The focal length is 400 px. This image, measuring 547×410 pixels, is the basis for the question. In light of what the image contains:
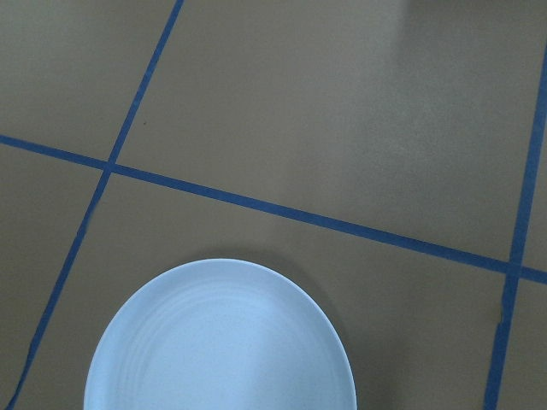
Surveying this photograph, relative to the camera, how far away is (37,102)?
18.37 inches

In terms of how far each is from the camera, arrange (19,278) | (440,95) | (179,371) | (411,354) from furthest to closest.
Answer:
1. (19,278)
2. (440,95)
3. (179,371)
4. (411,354)

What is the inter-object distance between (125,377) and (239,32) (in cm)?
36.9

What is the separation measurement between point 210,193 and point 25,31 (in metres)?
0.347

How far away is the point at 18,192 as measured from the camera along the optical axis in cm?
43.7

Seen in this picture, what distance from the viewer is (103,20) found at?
1.582 feet

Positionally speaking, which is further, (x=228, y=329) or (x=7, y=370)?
(x=7, y=370)

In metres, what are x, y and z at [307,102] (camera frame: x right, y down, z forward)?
(0.033, -0.104, 0.403)

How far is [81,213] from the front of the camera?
0.416 meters

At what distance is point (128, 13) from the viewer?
0.478 metres

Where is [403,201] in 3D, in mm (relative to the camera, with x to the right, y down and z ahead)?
(118, -2, 360)

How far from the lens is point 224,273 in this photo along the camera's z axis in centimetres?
35.0

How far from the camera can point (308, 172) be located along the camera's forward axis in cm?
38.3

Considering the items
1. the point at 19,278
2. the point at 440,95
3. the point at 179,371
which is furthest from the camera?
the point at 19,278

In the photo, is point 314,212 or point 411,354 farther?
point 314,212

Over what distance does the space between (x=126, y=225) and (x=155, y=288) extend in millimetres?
84

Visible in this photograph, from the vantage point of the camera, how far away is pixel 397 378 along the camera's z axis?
324 millimetres

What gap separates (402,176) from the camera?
36.6 cm

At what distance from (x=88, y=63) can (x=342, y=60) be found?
0.297 meters

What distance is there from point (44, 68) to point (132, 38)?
0.118 metres

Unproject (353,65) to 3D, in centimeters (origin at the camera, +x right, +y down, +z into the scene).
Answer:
(8.1, -14.2, 40.5)

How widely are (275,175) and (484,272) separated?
20.3 centimetres

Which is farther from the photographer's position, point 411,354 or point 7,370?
point 7,370
